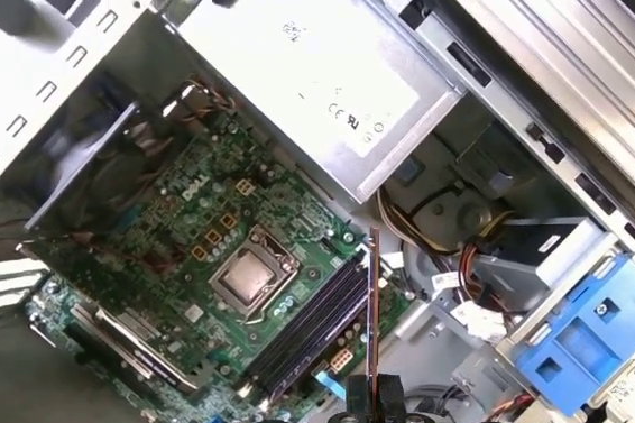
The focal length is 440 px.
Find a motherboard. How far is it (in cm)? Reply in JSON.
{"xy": [211, 305], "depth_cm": 38.1}
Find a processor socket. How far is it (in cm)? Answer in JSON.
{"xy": [259, 269], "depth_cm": 37.4}
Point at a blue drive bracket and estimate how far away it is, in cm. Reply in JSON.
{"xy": [610, 314], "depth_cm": 23.3}
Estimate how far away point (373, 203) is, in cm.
38.3
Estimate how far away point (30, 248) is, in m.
0.305
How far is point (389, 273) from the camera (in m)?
0.381
